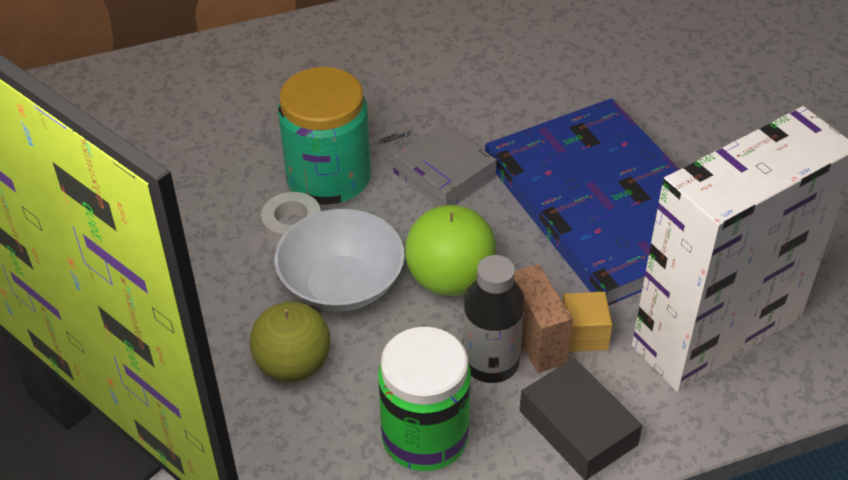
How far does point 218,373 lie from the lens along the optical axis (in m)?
1.064

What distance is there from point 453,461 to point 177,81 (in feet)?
1.879

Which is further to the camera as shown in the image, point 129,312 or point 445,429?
point 445,429

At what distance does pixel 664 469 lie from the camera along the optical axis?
0.995m

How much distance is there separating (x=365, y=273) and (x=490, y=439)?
0.212 metres

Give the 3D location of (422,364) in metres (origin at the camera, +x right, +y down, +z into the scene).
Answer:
(-0.001, 0.095, 0.934)

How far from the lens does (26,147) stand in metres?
0.662

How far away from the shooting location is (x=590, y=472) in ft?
3.225

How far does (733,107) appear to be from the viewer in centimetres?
129.8

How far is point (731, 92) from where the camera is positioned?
131.5cm

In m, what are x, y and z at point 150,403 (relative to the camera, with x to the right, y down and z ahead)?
(-0.174, 0.104, 0.776)

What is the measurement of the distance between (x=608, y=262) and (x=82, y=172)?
0.603 metres

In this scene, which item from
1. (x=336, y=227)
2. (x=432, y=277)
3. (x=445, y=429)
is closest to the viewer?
(x=445, y=429)

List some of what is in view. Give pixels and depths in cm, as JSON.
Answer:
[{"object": "bottle", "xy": [493, 321], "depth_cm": 99.3}, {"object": "block", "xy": [580, 418], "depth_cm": 99.3}]

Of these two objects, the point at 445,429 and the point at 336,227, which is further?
the point at 336,227

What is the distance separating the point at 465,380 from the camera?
944mm

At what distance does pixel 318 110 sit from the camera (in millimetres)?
1128

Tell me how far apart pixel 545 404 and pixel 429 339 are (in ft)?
0.404
